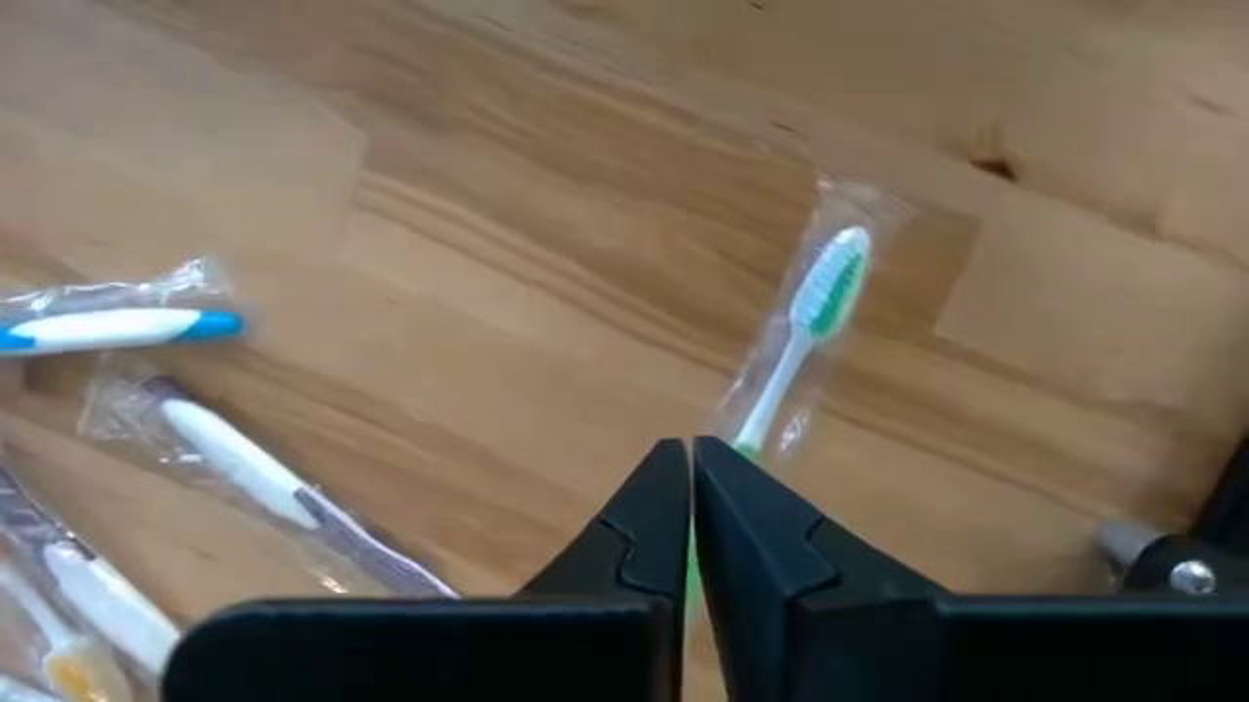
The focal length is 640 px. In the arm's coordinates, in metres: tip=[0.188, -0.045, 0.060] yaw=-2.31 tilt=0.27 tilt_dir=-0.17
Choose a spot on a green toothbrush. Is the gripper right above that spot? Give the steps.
Green toothbrush: pixel (801, 334)
Where the gripper would land: (713, 383)
Error right in the image ≈ 0.024 m
Error up in the image ≈ 0.014 m
Image right, in the arm's axes = (cos(yaw), sin(yaw)) = (cos(-2.31), sin(-2.31)) = (-0.674, -0.739)
Image up, in the arm's axes = (-sin(yaw), cos(yaw)) = (0.739, -0.674)
Move = error right × image right + error up × image up = 0.024 × (-0.674, -0.739) + 0.014 × (0.739, -0.674) = (-0.006, -0.027) m
Goal = tip + move = (0.188, -0.045) + (-0.006, -0.027) = (0.182, -0.072) m
Distance to move = √((-0.006)² + (-0.027)²) = 0.028 m
Lined up (within 0.02 m)? 0.028 ≥ 0.02, so no
